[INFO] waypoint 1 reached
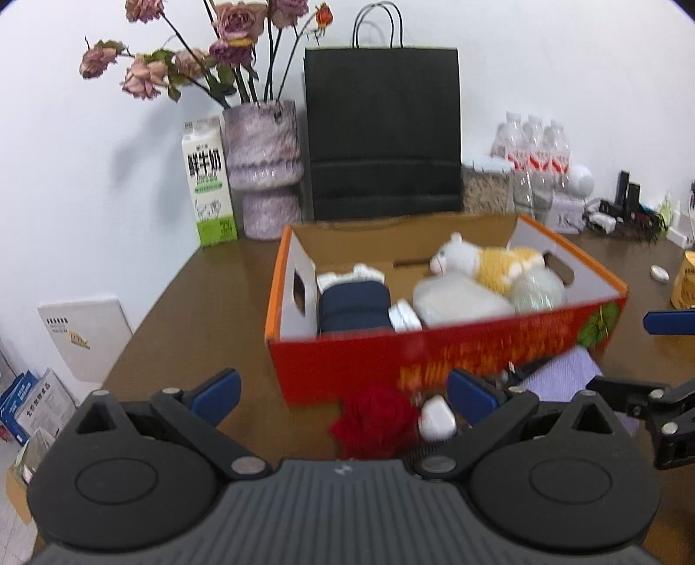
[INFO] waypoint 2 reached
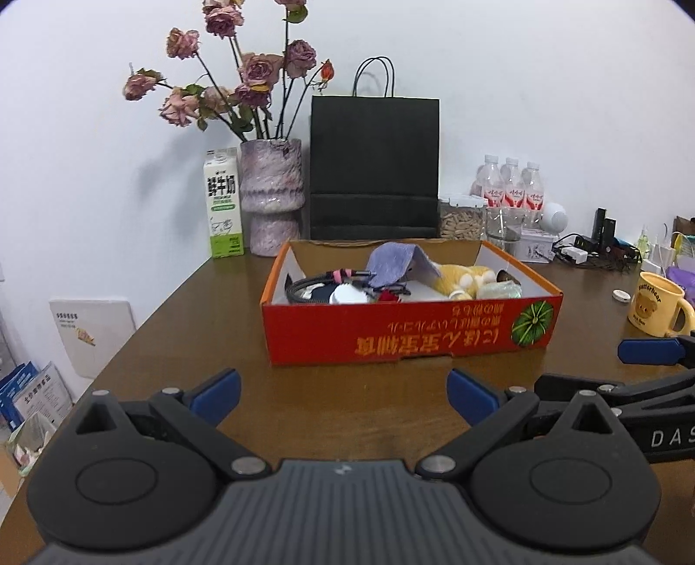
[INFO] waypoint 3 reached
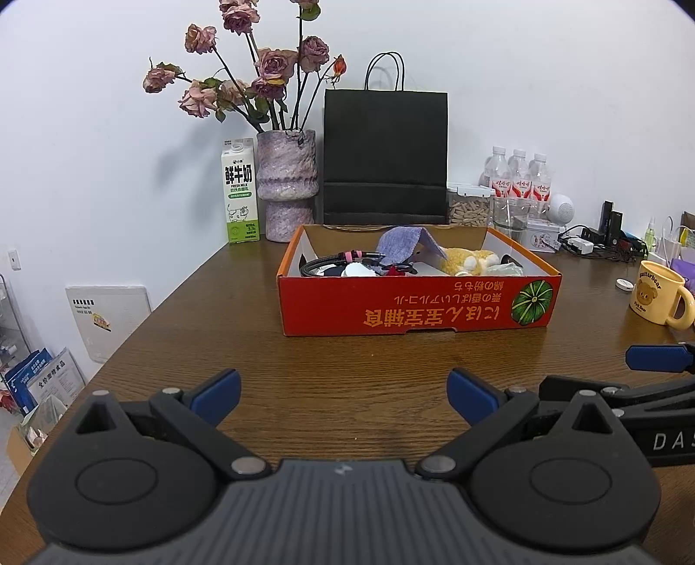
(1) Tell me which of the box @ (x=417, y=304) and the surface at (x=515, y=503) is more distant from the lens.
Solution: the box @ (x=417, y=304)
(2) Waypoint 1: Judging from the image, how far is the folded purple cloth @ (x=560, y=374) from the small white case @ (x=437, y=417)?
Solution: 4.1 inches
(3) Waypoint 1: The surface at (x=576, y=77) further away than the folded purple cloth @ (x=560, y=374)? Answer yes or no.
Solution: yes
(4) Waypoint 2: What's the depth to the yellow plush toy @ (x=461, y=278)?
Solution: 15.7 inches
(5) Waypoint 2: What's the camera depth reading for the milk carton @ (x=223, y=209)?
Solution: 24.9 inches
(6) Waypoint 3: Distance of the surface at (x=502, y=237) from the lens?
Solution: 18.8 inches
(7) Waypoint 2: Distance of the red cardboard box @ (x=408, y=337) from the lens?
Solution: 12.3 inches
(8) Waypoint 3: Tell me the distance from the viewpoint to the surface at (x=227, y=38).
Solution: 23.1 inches
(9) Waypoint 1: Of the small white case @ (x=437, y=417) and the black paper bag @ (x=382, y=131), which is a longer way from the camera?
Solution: the black paper bag
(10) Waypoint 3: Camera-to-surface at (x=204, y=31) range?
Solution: 16.6 inches
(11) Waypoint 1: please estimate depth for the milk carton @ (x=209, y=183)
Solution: 20.4 inches
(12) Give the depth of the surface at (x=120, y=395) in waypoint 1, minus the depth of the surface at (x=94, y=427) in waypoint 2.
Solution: 7.2 inches
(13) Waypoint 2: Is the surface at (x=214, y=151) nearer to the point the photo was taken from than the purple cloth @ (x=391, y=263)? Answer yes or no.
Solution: no
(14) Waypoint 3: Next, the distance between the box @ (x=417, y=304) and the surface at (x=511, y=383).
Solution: 5.0 inches
